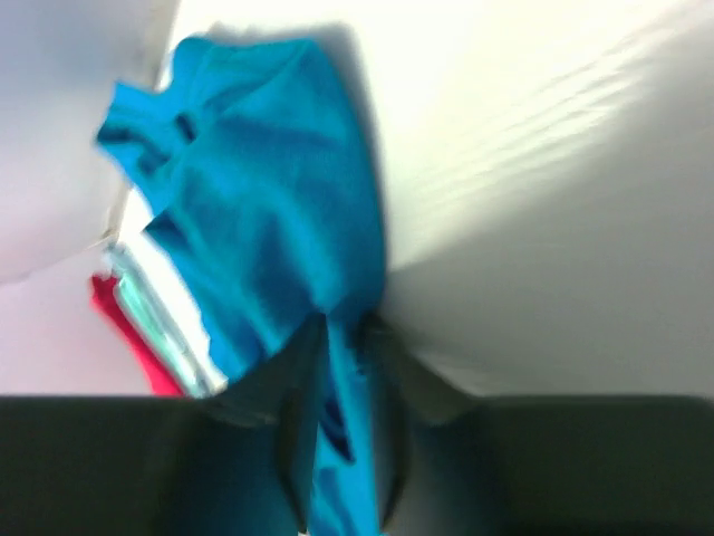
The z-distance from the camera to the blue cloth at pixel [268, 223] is 5.7 in.
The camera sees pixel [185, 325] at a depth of 18.8 in.
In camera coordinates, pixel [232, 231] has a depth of 6.2 in.
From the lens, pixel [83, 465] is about 1.2 in away.
